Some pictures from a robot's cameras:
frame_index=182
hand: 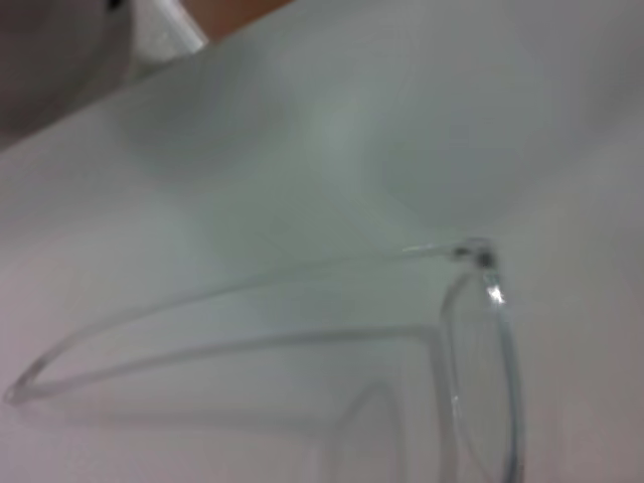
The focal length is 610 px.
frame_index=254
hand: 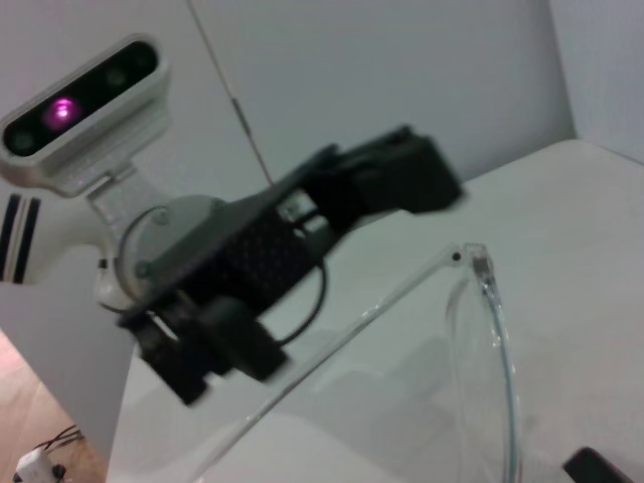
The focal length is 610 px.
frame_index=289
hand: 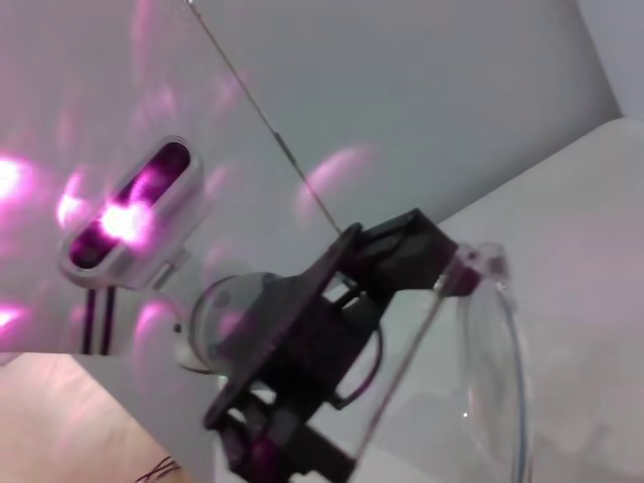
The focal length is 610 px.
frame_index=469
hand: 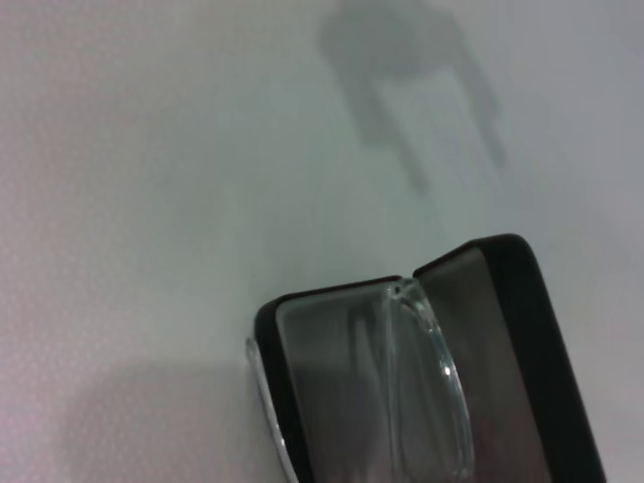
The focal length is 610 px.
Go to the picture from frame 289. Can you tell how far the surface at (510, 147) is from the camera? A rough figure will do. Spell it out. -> Seventy-six centimetres
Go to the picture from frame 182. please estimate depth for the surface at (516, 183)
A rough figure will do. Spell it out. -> Twenty-six centimetres
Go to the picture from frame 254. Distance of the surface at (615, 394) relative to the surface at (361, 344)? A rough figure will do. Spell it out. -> Twenty-two centimetres
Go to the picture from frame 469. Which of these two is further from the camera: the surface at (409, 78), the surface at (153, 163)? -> The surface at (409, 78)
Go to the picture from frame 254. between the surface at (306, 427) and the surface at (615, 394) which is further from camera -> The surface at (306, 427)
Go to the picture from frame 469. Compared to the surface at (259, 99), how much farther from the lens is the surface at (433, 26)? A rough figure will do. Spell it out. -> Nine centimetres
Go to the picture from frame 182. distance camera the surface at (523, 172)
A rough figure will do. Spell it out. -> Twenty-six centimetres
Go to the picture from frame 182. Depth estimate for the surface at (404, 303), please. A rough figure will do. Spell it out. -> Twenty-four centimetres
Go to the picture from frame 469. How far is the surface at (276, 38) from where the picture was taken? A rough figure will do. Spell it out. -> Twenty-seven centimetres
